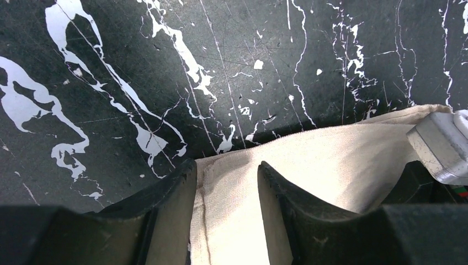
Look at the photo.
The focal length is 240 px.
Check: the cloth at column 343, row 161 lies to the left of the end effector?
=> no
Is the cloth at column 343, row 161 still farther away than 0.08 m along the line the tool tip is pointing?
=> no
